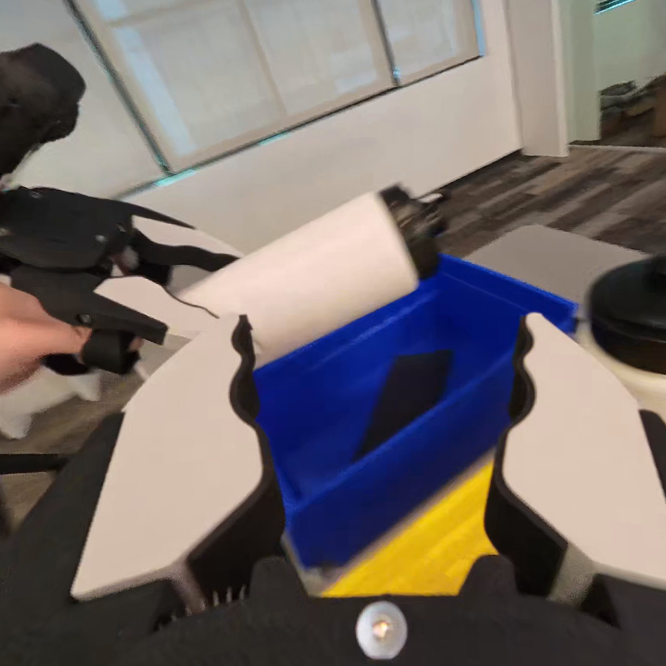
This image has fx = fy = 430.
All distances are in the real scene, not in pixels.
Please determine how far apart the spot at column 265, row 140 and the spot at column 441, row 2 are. Around 148.8 cm, point to point.
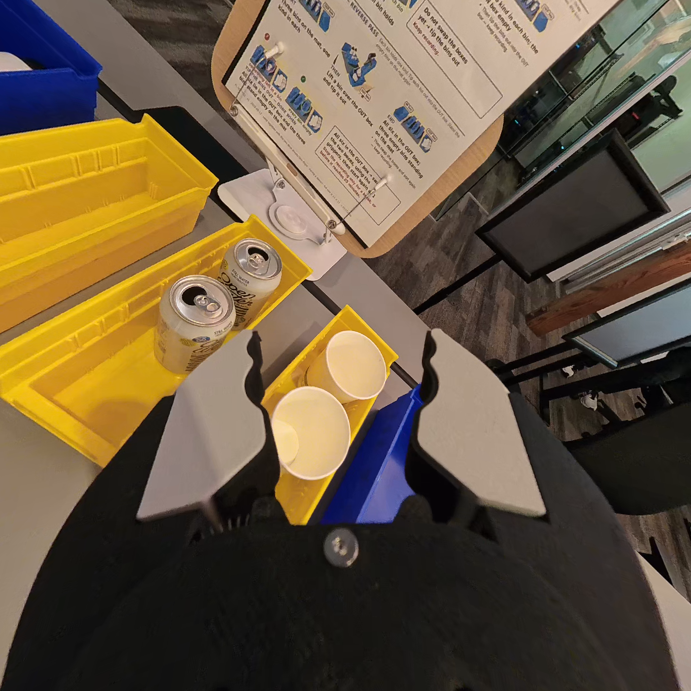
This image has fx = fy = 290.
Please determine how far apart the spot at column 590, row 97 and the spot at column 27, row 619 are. Around 644.3 cm, point to point.
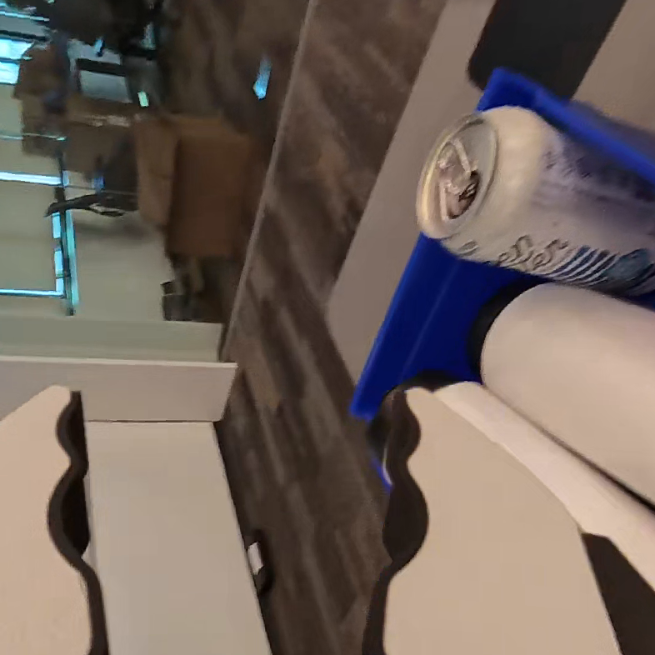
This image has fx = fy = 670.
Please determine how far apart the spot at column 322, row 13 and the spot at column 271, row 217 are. Around 81.9 cm, point to point.
